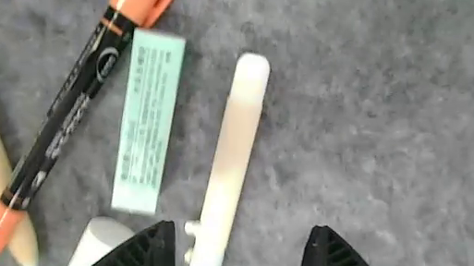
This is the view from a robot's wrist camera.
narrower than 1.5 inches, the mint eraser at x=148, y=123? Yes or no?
yes
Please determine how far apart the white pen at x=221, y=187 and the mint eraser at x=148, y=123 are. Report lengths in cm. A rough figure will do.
roughly 3 centimetres
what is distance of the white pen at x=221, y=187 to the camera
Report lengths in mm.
roughly 148 millimetres
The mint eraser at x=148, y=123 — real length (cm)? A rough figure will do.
roughly 6 centimetres
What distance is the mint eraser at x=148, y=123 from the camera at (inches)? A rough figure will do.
roughly 5 inches
